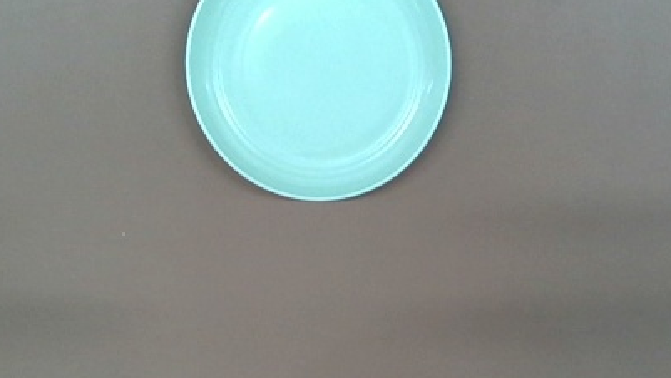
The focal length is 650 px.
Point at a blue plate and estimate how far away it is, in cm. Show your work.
Position in the image: (318, 44)
Endpoints: (186, 63), (450, 63)
Apparent span = 450 − 186 = 264 px
Actual span ≈ 19.8 cm
Depth = focal length × actual span ÷ apparent span = 650 × 19.8 ÷ 264 = 48.8 cm
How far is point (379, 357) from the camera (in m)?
0.585
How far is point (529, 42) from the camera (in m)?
0.505
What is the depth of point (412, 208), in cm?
54.4
